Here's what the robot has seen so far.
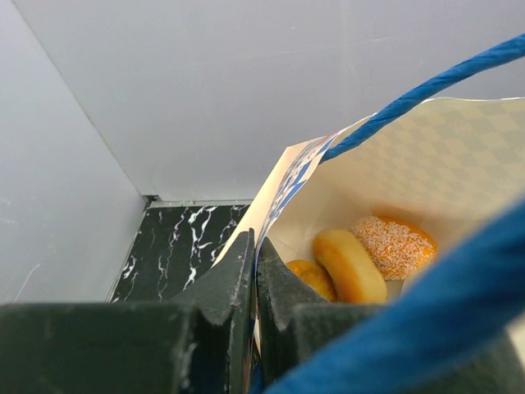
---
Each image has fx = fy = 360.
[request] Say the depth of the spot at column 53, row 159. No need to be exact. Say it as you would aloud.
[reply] forty-seven centimetres
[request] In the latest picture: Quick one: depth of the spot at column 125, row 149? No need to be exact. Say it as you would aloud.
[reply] fifty-seven centimetres
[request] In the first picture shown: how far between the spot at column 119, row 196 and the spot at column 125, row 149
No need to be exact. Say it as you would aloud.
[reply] nine centimetres
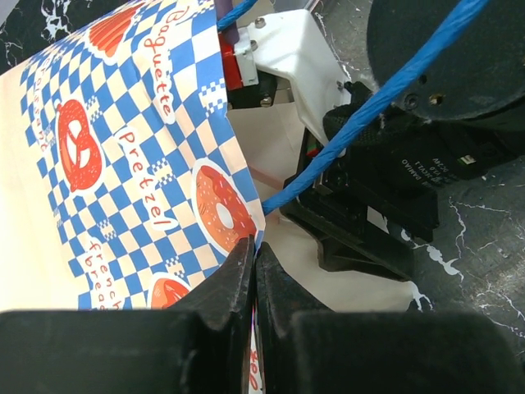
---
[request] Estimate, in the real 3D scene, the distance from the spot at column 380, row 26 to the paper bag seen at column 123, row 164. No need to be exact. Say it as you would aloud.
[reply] fourteen centimetres
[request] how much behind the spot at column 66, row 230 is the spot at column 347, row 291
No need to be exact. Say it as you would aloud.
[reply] eight centimetres
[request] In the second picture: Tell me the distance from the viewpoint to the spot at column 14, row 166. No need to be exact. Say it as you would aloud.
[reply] twenty-five centimetres
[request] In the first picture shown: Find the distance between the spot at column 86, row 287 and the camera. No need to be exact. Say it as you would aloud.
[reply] fifty-two centimetres
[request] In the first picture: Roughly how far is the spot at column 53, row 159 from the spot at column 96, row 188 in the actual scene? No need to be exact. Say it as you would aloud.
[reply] nine centimetres
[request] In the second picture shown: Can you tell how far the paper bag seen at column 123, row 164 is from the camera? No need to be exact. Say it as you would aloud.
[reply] nineteen centimetres
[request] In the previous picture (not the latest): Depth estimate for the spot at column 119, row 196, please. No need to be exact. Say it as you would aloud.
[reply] sixty centimetres
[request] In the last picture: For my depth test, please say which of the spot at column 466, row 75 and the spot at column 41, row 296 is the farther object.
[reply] the spot at column 41, row 296
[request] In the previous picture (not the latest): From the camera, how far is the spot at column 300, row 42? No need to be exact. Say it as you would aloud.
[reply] forty-two centimetres
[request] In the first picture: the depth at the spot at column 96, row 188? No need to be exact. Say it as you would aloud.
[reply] fifty-five centimetres
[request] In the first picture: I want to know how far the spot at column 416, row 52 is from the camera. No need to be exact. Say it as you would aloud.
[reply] forty-one centimetres
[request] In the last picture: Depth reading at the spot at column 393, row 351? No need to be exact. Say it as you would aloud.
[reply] three centimetres
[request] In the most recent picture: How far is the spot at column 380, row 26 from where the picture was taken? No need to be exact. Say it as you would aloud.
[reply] eleven centimetres
